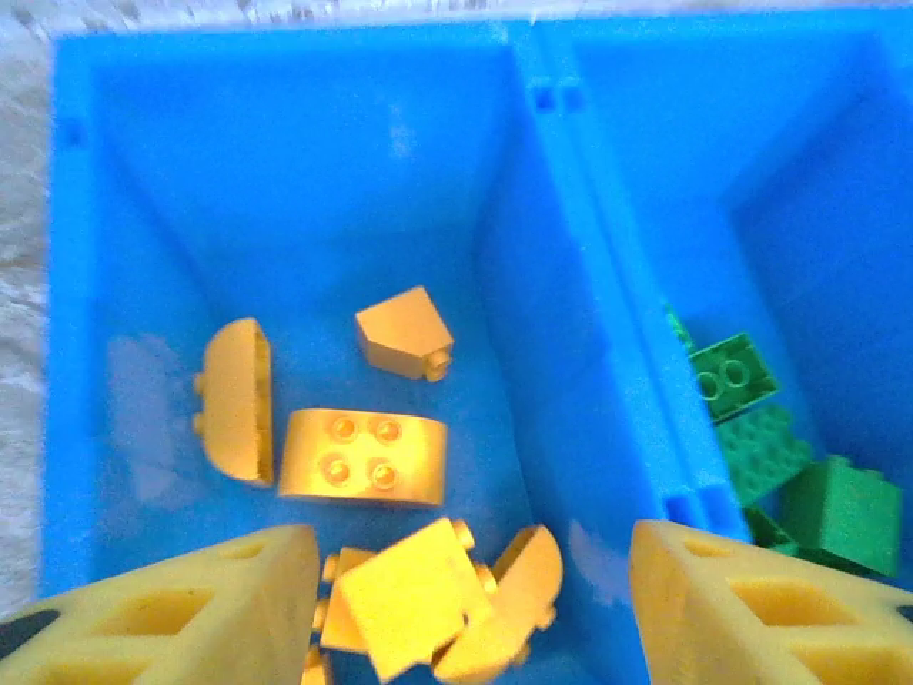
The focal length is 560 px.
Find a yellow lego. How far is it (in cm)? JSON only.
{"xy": [404, 336], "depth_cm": 23.1}
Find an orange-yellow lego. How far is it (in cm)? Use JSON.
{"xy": [233, 424], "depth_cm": 20.8}
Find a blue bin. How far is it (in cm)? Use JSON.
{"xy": [572, 177], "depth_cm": 17.4}
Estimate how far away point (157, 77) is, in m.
0.17
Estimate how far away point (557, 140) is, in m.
0.18
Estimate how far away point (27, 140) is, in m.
0.28
